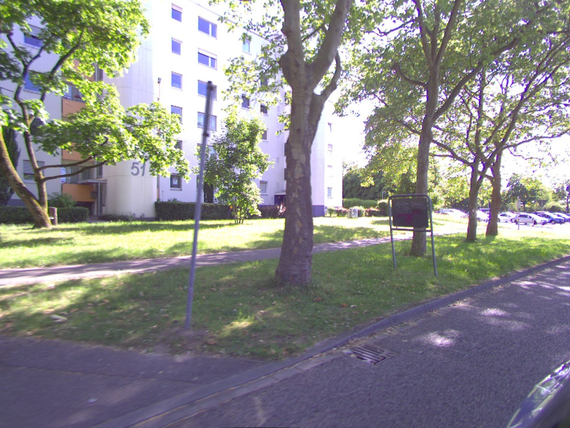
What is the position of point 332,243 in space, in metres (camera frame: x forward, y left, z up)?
(15.12, -1.97, -1.20)

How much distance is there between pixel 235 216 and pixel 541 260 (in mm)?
14808

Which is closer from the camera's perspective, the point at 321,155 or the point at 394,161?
the point at 394,161

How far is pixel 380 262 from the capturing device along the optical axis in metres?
9.17

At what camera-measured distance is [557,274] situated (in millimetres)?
9325

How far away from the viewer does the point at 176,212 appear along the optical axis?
23.9 m

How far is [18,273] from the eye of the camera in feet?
21.4

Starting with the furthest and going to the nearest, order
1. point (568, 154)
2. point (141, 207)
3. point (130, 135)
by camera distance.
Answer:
point (568, 154) > point (141, 207) > point (130, 135)

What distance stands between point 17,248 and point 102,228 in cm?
542

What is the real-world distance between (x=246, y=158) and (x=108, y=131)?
10379 mm

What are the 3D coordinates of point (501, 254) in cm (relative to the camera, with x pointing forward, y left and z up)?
(1113, -652, -117)

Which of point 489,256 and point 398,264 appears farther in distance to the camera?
point 489,256

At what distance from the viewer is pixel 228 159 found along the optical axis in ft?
65.9

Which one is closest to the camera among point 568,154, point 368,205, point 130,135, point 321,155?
point 130,135

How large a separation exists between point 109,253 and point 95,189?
18.0 meters

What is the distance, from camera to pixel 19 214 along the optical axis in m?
16.9

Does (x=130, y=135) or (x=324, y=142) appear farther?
(x=324, y=142)

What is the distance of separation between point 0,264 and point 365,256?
9006mm

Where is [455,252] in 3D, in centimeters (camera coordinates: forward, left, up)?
(1134, -526, -114)

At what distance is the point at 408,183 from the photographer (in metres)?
36.8

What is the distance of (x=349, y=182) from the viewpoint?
70882 millimetres

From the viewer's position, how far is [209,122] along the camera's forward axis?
3916 mm

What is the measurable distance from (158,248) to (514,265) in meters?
9.56
